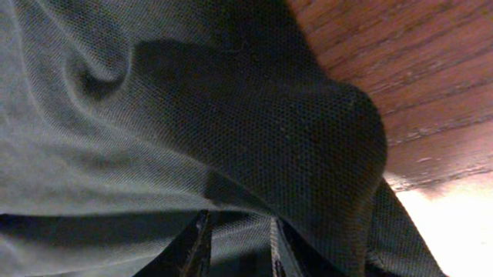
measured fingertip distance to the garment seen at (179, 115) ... 5.0 centimetres.
